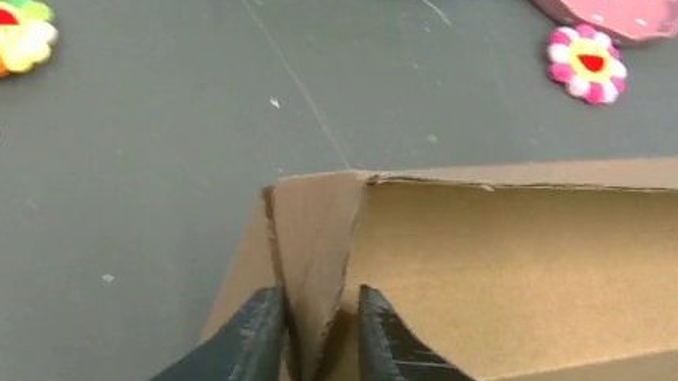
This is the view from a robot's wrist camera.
Q1. I'm aiming for the flower toy at [584, 62]: left or right from here?
A1. right

Q2. Is the cardboard at [602, 290] positioned less than 190 millimetres from the arm's fingertips?
A2. yes

Q3. How much further along its pointing direction must the tool tip go to reach the level of the flower toy at [584, 62]? Don't use digits.
A3. three hundred forty-four millimetres

